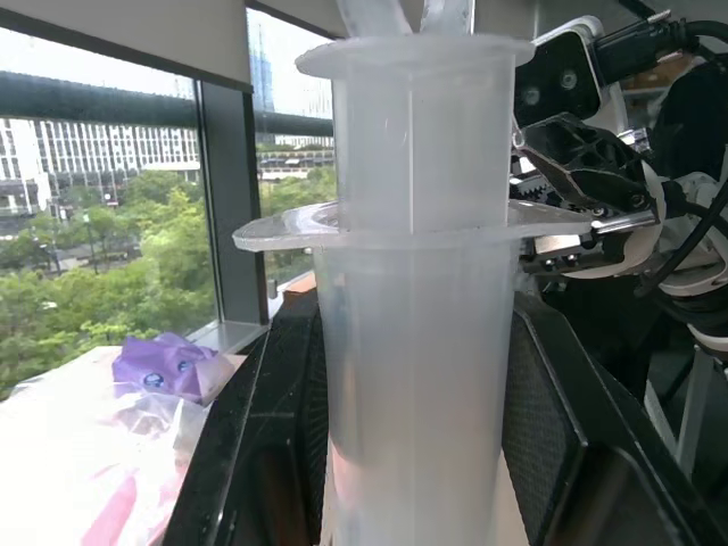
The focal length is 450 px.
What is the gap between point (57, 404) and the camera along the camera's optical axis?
0.340 m

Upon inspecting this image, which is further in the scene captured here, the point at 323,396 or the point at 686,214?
the point at 686,214

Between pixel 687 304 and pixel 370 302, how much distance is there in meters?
0.291

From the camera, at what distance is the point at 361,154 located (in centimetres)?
6.9

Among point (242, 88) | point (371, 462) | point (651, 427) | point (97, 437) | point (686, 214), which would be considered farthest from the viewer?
point (242, 88)

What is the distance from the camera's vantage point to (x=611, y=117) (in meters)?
0.224

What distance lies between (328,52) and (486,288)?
43 millimetres

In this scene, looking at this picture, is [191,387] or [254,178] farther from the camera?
[254,178]

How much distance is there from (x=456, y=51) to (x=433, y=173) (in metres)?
0.017

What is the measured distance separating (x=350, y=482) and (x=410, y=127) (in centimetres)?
6.6

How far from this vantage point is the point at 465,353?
73 millimetres

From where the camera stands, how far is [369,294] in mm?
71

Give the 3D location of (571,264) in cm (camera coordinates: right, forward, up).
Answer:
(9.3, 20.8, 0.1)

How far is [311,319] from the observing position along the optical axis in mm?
80

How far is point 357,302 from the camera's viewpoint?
7.3cm

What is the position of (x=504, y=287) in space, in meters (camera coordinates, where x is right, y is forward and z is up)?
(0.022, 0.074, -0.003)

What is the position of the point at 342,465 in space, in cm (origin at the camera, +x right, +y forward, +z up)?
(-0.5, 8.6, -3.8)

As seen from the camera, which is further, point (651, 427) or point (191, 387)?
point (191, 387)

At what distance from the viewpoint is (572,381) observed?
0.063 m

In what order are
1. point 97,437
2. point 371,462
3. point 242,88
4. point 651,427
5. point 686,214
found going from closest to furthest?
point 651,427 < point 371,462 < point 686,214 < point 97,437 < point 242,88

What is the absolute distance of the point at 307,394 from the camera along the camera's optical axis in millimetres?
66

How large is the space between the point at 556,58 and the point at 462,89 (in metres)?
0.156
